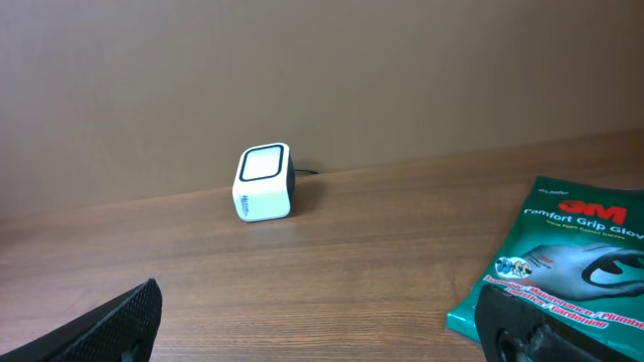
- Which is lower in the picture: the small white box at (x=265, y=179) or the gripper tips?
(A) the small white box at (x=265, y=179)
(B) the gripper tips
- B
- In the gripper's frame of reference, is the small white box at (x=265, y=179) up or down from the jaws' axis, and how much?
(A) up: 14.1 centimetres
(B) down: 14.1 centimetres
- B
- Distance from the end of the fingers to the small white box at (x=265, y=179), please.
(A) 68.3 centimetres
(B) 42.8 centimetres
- B
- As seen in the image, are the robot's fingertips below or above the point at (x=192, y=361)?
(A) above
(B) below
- A
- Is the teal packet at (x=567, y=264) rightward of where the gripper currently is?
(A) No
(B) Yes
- B
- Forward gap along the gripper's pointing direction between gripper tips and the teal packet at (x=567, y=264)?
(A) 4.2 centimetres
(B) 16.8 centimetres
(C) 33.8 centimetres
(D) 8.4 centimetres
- B
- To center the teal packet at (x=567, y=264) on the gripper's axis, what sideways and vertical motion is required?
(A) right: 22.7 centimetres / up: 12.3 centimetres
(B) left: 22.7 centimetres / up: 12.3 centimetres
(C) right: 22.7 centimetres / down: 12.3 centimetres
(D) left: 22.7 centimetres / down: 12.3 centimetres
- C
